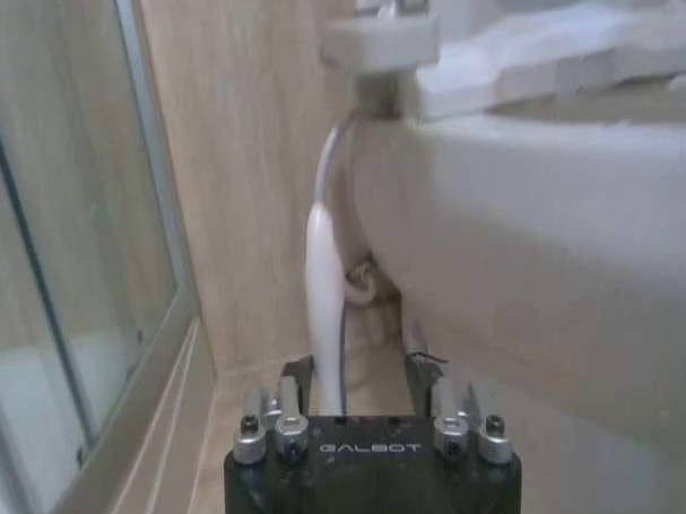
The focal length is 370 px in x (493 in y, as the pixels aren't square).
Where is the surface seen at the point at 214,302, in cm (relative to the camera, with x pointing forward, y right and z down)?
(70.4, -24.7, 6.5)

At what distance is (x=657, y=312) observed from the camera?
230 millimetres

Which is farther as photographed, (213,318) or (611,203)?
(213,318)

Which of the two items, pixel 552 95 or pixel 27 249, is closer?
pixel 552 95

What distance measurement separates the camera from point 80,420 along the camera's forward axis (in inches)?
18.85

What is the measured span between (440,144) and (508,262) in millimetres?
108

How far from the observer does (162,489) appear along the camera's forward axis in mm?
499

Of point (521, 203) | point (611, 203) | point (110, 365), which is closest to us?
point (611, 203)

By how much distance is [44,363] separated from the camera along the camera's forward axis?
1.488 feet

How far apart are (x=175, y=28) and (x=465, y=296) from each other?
0.586 m

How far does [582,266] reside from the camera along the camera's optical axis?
0.258 m

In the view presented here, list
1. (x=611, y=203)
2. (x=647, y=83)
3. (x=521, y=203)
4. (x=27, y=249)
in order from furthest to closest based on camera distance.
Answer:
(x=27, y=249) → (x=647, y=83) → (x=521, y=203) → (x=611, y=203)

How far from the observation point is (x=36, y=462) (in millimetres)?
396

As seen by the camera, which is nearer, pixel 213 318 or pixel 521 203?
pixel 521 203

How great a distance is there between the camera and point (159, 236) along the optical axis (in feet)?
2.213

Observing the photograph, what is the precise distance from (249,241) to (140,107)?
25.2 centimetres

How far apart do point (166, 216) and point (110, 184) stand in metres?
0.095

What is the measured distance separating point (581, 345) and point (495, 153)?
13.2 centimetres

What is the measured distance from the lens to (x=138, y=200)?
2.174 feet

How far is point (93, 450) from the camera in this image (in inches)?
19.00

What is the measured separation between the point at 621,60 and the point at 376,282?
17.03 inches

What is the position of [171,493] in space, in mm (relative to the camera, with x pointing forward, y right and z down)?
(492, -232, 239)

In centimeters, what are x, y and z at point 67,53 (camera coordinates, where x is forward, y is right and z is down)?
(55.9, -41.9, -23.2)
